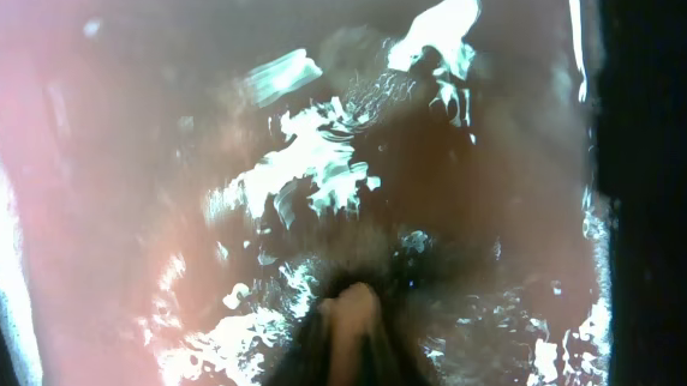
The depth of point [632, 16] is 79mm.
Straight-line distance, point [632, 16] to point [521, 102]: 27mm.
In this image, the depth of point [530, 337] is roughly 105mm.
